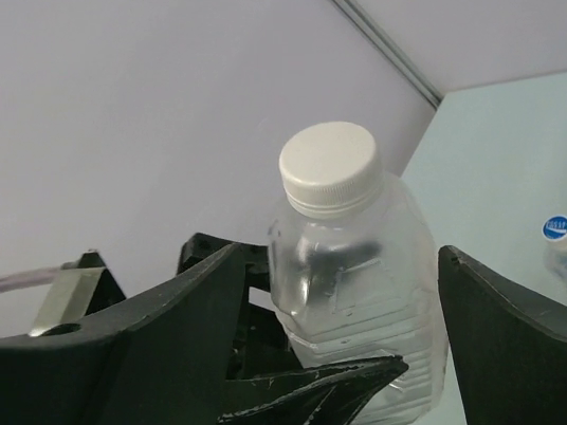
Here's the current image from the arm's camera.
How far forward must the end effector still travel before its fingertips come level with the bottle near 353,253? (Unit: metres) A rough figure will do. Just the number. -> 0.01
